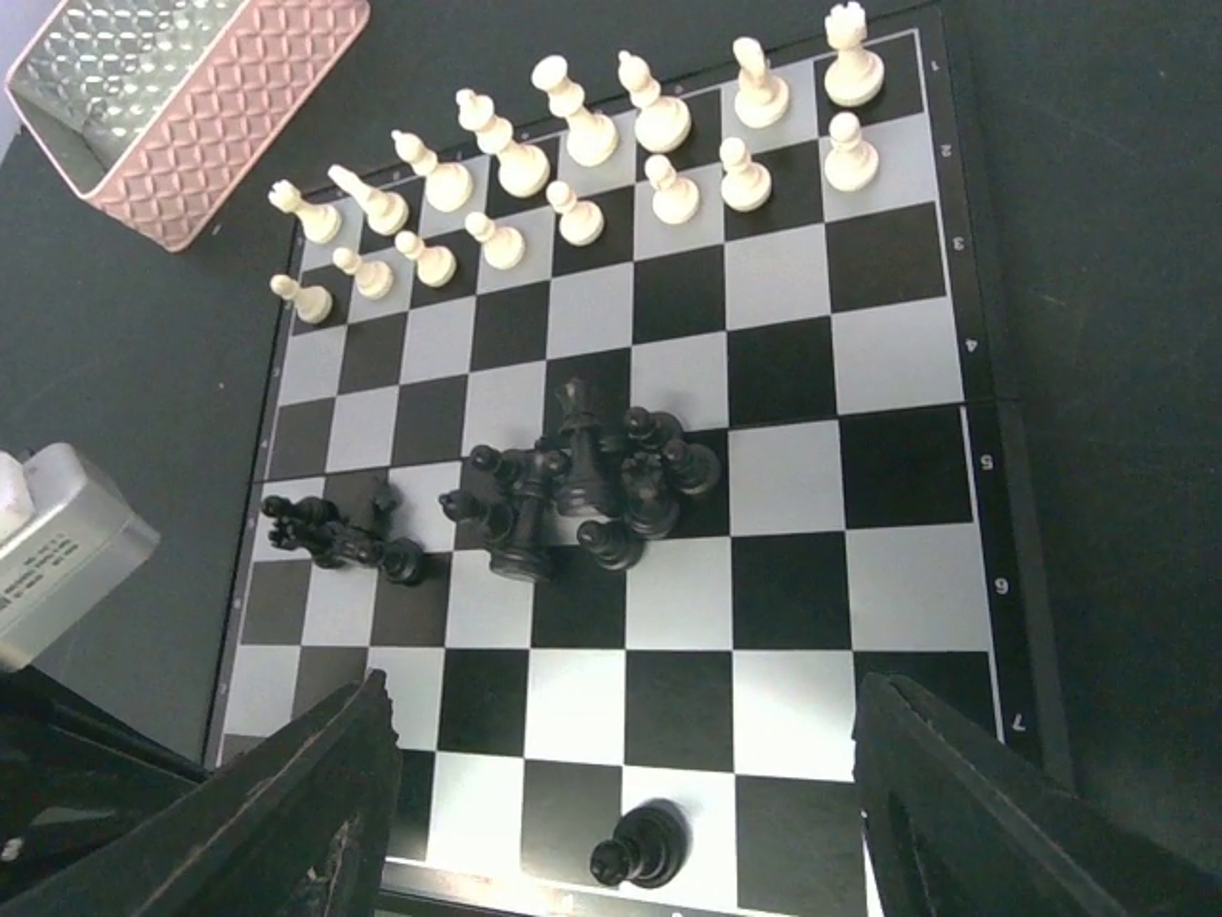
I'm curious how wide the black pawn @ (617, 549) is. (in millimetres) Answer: 13 millimetres
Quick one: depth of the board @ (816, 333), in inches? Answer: 8.6 inches
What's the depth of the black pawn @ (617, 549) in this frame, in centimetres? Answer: 21.5 centimetres
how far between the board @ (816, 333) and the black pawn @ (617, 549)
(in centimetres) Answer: 8.6 centimetres
